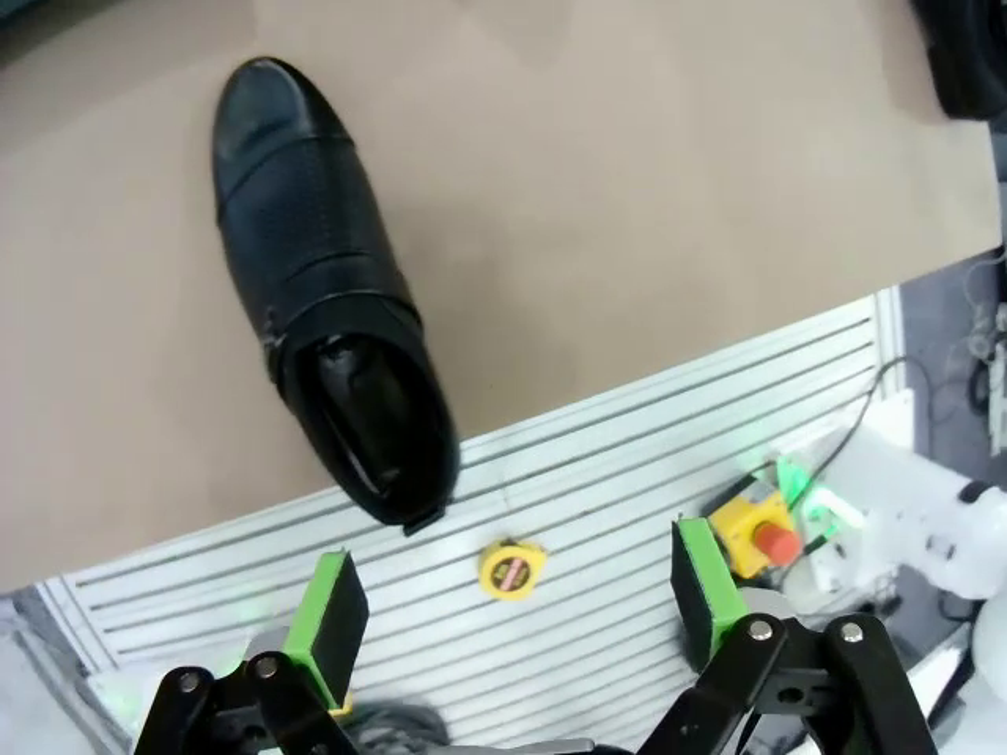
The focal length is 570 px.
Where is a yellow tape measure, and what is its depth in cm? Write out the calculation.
Location: (507, 568)
Opposite edges: (479, 569), (542, 569)
Size in the image = 542 − 479 = 63 px
Physical size ≈ 6.1 cm
Distance = focal length × physical size ÷ size in the image = 570 × 6.1 ÷ 63 = 55.2 cm
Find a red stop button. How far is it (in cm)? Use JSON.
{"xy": [760, 535], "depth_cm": 52.5}
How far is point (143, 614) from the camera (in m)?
0.478
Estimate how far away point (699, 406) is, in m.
0.557
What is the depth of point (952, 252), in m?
0.435
